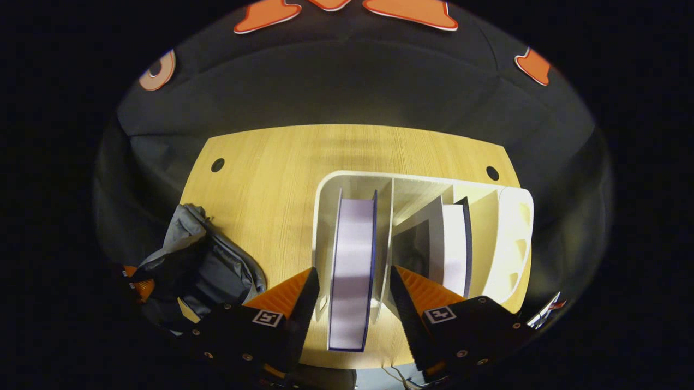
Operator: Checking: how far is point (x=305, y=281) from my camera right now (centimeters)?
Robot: 11.8 cm
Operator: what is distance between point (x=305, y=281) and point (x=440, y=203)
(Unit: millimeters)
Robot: 131 mm
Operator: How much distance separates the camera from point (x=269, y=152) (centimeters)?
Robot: 45.4 cm
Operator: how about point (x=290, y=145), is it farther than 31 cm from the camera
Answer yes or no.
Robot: Yes
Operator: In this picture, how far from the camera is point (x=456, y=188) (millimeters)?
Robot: 204 mm
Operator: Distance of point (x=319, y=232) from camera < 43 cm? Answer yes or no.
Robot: Yes
